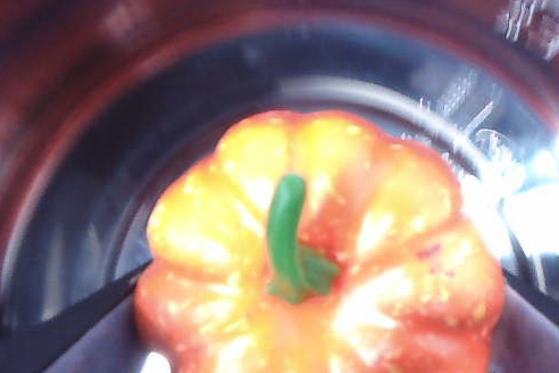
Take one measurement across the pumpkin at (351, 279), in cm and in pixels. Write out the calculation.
Actual span ≈ 7.4 cm
Opposite edges: (140, 279), (502, 279)
Span in pixels = 502 − 140 = 362 px
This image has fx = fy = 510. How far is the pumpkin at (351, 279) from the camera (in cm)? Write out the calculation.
Distance = focal length × actual span / span in pixels = 510 × 7.4 / 362 = 10.4 cm
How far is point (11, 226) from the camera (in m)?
0.156
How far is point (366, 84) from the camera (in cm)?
18.8
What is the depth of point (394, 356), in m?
0.092
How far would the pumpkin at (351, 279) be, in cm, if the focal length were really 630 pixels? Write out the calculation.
Distance = focal length × actual span / span in pixels = 630 × 7.4 / 362 = 12.9 cm
